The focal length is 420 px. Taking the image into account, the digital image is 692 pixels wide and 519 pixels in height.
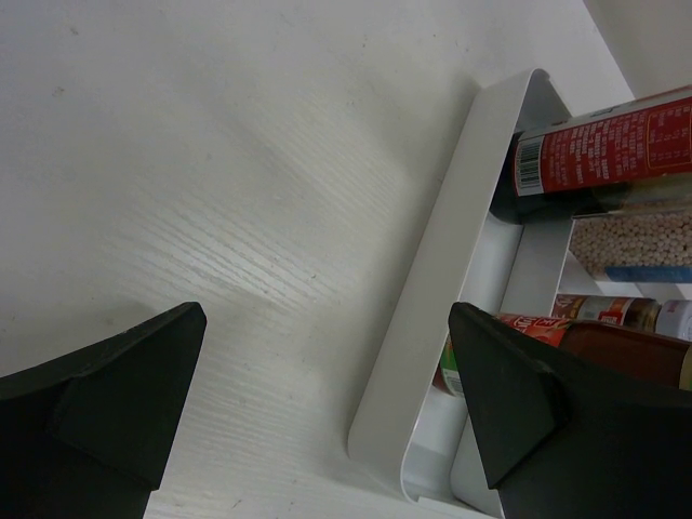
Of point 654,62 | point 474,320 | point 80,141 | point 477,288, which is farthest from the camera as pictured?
point 654,62

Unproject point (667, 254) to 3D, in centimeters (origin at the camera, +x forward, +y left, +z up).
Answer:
(27.4, -21.7, 0.7)

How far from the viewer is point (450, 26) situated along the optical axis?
0.923 ft

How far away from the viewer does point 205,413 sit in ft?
0.598

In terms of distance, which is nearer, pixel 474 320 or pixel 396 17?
pixel 474 320

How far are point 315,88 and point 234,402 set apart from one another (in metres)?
0.160

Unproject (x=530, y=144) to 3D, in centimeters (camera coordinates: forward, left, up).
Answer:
(26.4, -12.1, 7.6)

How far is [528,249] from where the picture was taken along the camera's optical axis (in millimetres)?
309

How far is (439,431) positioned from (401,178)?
0.160 meters

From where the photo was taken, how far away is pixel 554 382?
7.9 cm

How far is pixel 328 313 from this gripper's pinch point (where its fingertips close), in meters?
0.071

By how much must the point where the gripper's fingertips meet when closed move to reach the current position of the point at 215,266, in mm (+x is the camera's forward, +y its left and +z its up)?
(36, 49, 16)

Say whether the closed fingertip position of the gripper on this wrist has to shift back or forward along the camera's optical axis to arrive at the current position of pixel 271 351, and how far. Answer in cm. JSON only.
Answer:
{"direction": "forward", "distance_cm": 5.2}

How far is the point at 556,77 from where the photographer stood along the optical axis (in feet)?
1.192

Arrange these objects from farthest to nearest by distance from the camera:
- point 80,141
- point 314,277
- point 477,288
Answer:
point 477,288
point 314,277
point 80,141

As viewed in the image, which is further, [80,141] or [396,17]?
[396,17]

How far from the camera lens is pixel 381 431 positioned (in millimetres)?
208

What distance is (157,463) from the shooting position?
11.5 cm

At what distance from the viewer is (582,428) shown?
6.9 cm

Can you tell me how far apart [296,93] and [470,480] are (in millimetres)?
247

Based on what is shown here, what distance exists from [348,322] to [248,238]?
7.2cm

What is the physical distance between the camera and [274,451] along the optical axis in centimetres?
20.1

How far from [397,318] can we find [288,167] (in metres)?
0.103

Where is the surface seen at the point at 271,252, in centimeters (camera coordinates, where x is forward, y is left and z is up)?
(20.2, 3.2, 0.6)

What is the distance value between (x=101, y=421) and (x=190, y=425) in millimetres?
97

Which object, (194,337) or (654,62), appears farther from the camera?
(654,62)

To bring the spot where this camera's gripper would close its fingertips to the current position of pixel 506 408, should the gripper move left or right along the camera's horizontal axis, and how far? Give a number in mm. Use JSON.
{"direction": "right", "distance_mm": 45}
